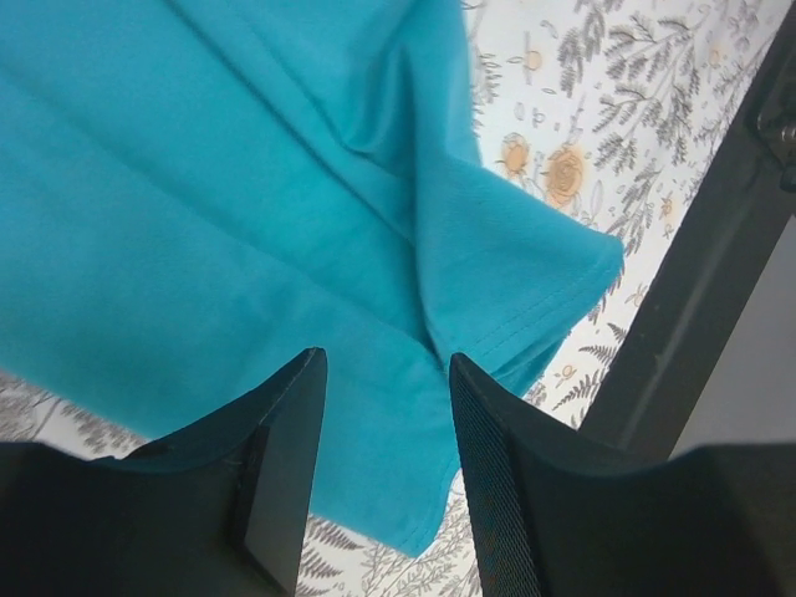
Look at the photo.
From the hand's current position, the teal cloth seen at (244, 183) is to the left.
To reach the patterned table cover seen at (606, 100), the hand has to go right.
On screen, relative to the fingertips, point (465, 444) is lower.
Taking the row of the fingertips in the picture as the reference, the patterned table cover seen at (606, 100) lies above it.
